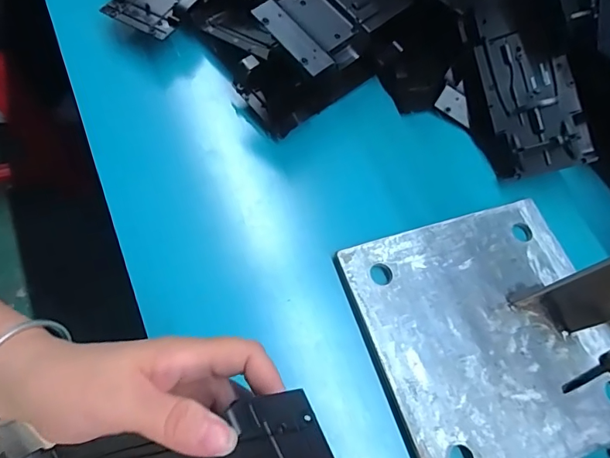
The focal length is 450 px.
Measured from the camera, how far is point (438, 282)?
1.213 ft

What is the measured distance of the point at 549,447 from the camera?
0.328m

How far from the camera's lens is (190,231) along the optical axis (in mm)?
361

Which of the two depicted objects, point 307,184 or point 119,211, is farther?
point 307,184

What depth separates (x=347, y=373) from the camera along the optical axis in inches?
13.34

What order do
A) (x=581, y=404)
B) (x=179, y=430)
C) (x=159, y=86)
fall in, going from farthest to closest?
(x=159, y=86) → (x=581, y=404) → (x=179, y=430)

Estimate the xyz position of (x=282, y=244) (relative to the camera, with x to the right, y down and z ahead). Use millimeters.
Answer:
(-19, 13, 368)

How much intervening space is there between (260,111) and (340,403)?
25.4cm

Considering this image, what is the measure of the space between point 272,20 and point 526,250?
0.927 ft

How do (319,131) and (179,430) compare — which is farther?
(319,131)

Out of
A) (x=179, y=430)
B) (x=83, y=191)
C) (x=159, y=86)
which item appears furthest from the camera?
(x=83, y=191)

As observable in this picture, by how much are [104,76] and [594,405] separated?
0.484 m

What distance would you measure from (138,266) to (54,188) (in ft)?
2.768

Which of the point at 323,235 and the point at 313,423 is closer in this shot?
the point at 313,423

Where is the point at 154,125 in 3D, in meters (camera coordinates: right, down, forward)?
(-0.136, -0.094, 0.398)

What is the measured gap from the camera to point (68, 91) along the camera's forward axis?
2.768 feet

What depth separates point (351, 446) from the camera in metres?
0.317

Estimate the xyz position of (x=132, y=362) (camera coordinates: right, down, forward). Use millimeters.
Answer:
(-77, 60, 197)

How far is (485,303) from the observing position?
37.0 centimetres

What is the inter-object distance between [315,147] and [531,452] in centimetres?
28.6

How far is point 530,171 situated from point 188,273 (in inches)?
12.08

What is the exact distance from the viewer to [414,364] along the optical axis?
1.105ft

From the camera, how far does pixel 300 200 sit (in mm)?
388
